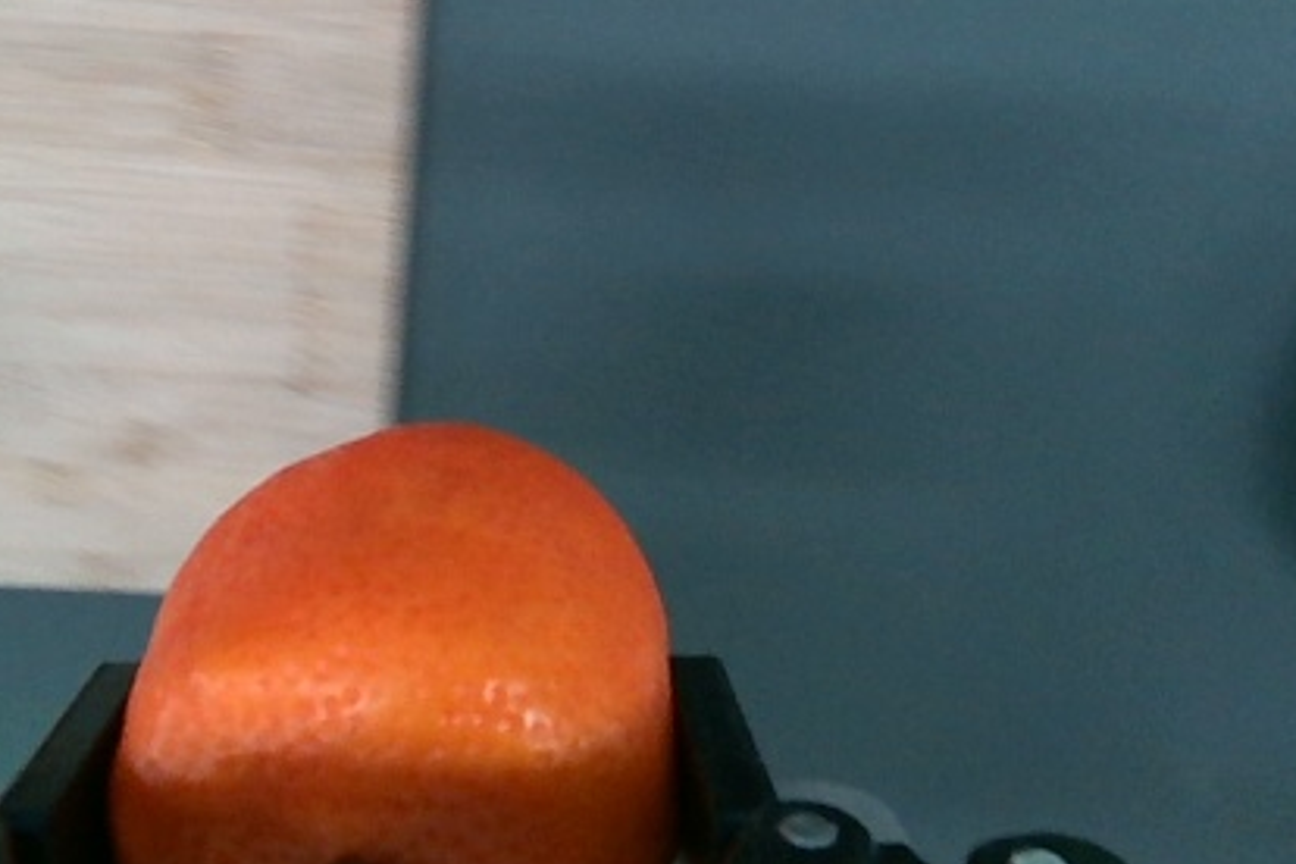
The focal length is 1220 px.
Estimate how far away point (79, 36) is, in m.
0.35
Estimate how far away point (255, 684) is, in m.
0.12
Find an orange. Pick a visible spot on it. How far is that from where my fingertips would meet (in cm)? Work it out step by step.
Where the fingertips would meet: at (412, 763), depth ≈ 16.4 cm
Orange: at (392, 784), depth ≈ 11.9 cm
Forward = object depth − fingertip depth = 11.9 − 16.4 = -4.5 cm
Right of the fingertips ≈ 0.1 cm
Down from the fingertips ≈ -1.5 cm
Straight-line distance = √(forward² + right² + down²) = √((-4.5)² + 0.1² + (-1.5)²) = 4.7 cm
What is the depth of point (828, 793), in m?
0.51
